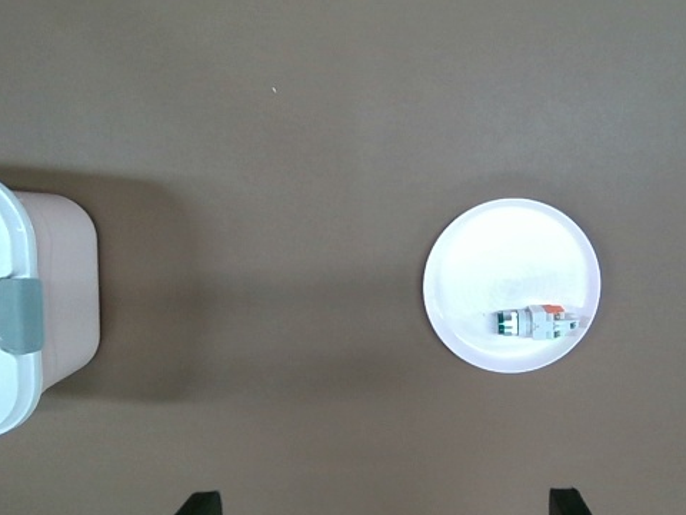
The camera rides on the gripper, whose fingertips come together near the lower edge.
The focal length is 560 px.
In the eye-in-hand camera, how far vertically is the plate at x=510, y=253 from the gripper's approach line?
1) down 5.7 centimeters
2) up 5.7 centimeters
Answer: 2
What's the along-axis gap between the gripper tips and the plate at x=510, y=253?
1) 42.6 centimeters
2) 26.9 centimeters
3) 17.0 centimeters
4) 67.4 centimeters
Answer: 1
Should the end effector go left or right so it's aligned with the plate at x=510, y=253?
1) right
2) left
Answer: 1
